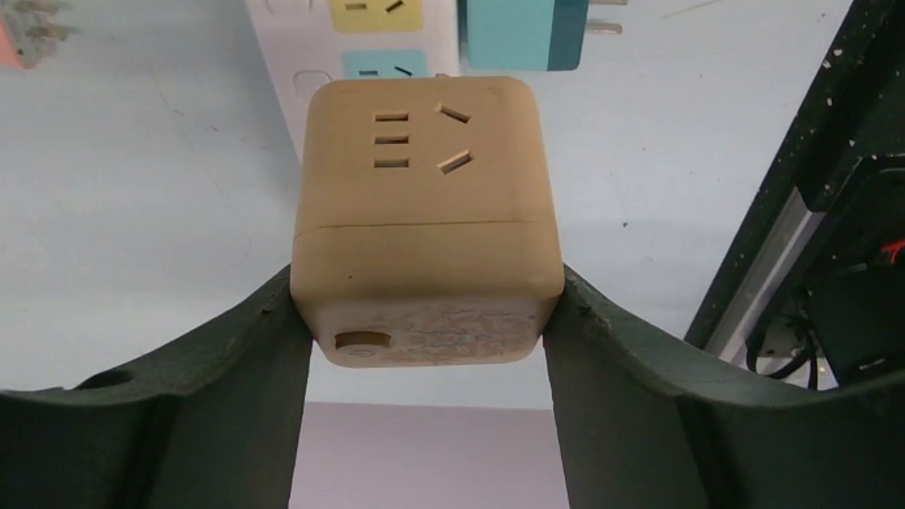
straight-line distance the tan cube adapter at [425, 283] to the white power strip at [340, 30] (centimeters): 13.5
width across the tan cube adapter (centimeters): 5.3
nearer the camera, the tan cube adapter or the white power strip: tan cube adapter
